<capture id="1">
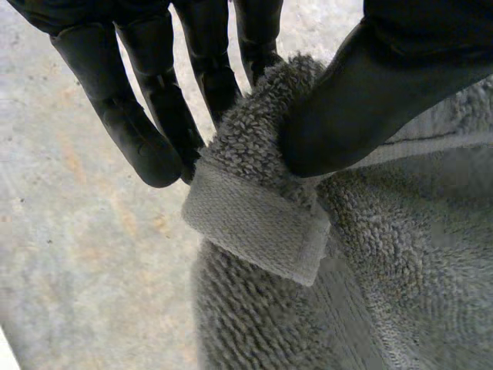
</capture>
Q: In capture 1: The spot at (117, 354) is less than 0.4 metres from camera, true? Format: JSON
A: {"value": false}
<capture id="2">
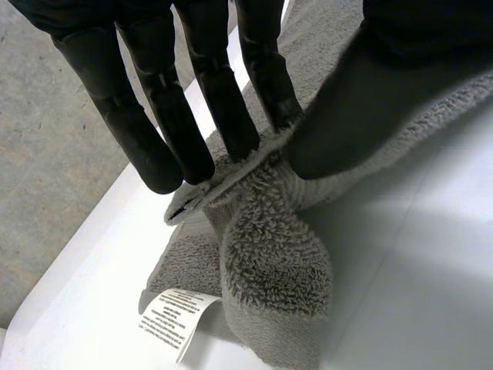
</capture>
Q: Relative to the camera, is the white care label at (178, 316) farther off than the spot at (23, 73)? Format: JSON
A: {"value": false}
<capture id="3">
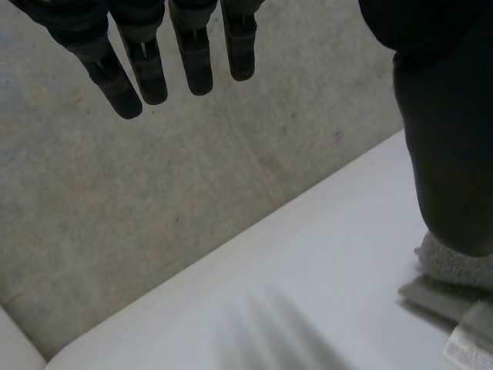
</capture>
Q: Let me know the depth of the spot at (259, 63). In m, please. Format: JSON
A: {"value_m": 0.669}
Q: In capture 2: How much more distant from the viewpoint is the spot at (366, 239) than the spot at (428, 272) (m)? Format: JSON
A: {"value_m": 0.023}
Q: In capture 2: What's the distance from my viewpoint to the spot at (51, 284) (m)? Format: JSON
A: {"value_m": 0.467}
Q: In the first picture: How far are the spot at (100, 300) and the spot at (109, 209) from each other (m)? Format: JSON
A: {"value_m": 0.173}
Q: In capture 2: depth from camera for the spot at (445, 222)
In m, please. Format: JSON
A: {"value_m": 0.124}
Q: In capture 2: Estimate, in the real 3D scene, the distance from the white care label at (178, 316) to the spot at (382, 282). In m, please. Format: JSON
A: {"value_m": 0.095}
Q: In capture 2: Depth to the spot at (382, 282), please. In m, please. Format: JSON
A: {"value_m": 0.126}
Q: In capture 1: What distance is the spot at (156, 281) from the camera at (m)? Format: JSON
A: {"value_m": 0.603}
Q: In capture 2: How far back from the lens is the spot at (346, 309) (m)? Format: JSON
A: {"value_m": 0.128}
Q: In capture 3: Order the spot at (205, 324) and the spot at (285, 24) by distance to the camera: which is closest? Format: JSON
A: {"value": "spot at (205, 324)"}
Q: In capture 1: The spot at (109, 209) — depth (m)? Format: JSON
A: {"value_m": 0.597}
